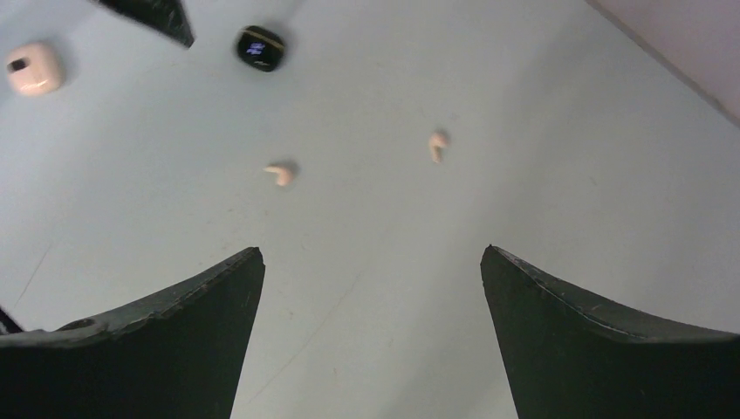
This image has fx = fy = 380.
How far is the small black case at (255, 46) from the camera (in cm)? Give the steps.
Actual span ≈ 5.0 cm
Endpoints: (239, 38), (281, 59)
Span in the image = √((281 − 239)² + (59 − 38)²) = 47 px
Distance = focal length × actual span ÷ span in the image = 380 × 5.0 ÷ 47 = 40.4 cm
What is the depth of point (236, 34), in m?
0.428
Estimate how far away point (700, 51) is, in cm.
43.8
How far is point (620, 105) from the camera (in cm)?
44.9
